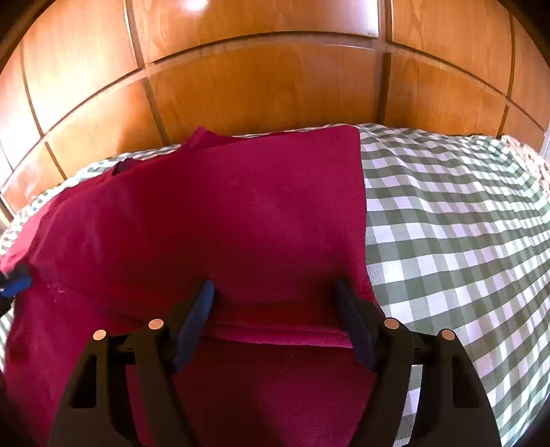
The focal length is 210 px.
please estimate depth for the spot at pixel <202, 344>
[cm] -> Estimated at 9.8 cm.
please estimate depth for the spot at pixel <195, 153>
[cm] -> Estimated at 14.4 cm.
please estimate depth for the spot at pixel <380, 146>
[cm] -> Estimated at 21.5 cm.
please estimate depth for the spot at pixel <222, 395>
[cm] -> Estimated at 8.1 cm.
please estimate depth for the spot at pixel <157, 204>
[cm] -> Estimated at 13.0 cm.
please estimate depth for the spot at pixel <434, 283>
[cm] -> Estimated at 11.6 cm.
